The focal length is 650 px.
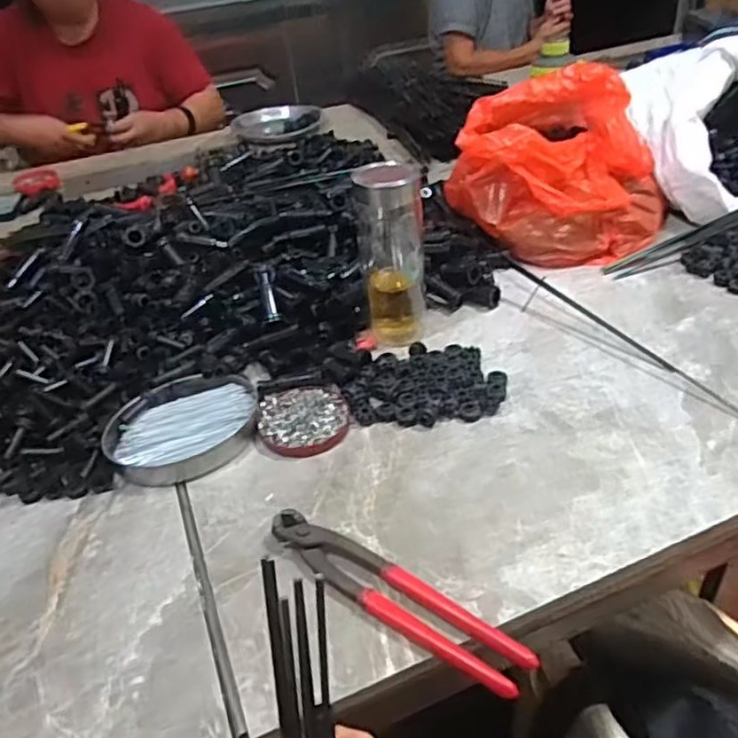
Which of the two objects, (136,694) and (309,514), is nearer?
(136,694)

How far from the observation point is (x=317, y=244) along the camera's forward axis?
806 mm

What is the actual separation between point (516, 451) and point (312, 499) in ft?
0.565

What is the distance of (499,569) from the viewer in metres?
0.452

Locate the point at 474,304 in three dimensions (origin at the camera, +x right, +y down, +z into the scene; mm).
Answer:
(117, -71, 725)

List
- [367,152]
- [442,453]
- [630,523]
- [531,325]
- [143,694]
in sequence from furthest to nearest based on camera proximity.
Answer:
1. [367,152]
2. [531,325]
3. [442,453]
4. [630,523]
5. [143,694]

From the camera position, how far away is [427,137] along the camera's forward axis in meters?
1.062

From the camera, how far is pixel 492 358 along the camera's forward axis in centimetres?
64.4

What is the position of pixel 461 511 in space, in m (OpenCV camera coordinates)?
(0.070, 0.108, 0.497)

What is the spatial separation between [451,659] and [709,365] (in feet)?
1.238

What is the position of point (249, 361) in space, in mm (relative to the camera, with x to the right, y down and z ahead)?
(-120, -8, 660)

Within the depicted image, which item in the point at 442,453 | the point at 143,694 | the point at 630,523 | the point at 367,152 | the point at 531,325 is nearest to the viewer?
the point at 143,694

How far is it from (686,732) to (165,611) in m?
0.426

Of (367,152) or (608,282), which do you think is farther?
(367,152)

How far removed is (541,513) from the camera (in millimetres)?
487

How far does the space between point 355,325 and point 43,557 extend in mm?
351

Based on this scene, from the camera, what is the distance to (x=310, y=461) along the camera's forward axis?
55.5cm

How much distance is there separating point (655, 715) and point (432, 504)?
0.291 m

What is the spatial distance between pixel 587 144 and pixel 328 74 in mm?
1418

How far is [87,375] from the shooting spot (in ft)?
2.011

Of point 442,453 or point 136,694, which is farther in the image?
point 442,453

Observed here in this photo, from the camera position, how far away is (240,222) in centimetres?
80.1

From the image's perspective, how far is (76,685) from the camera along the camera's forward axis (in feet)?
1.360
